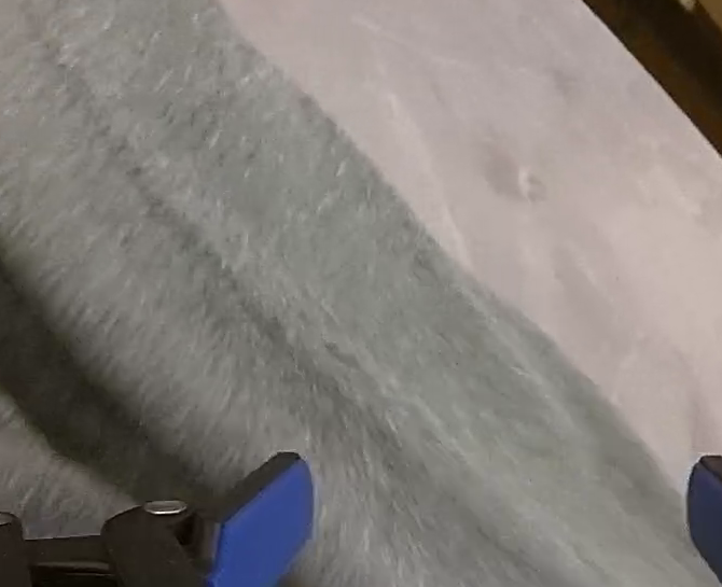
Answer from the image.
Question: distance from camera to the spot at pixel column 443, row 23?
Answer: 12.8 inches

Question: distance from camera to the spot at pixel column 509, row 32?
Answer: 14.0 inches

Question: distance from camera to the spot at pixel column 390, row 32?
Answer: 11.9 inches

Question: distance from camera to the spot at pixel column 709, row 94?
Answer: 62.4 inches

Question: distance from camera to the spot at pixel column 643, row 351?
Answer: 13.6 inches

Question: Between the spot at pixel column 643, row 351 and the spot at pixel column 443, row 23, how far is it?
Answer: 6.7 inches

